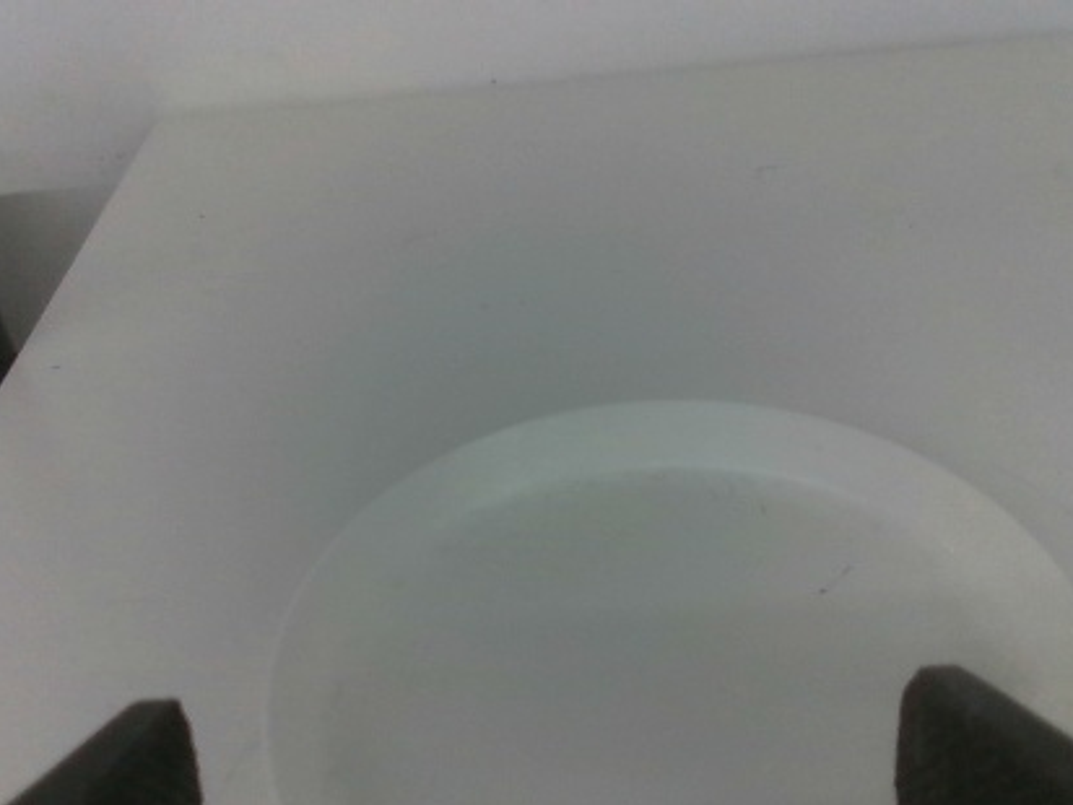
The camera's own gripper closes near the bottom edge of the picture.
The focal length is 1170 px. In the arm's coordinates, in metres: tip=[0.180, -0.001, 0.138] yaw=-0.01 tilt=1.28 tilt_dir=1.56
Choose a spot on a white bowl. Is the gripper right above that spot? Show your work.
White bowl: pixel (697, 647)
Where the gripper would land: below the picture
Offset right in the picture ≈ 0.036 m
Offset up in the picture ≈ 0.124 m
Picture right, in the arm's axes = (cos(yaw), sin(yaw)) = (cos(-0.01), sin(-0.01)) = (1.000, -0.010)
Picture up, in the arm's axes = (-sin(yaw), cos(yaw)) = (0.010, 1.000)
Move = offset right × picture right + offset up × picture up = 0.036 × (1.000, -0.010) + 0.124 × (0.010, 1.000) = (0.037, 0.124) m
Target = tip + move = (0.180, -0.001) + (0.037, 0.124) = (0.217, 0.123) m
Length of the move = √(0.037² + 0.124²) = 0.129 m
Lined up (within 0.02 m)? 0.129 ≥ 0.02, so no
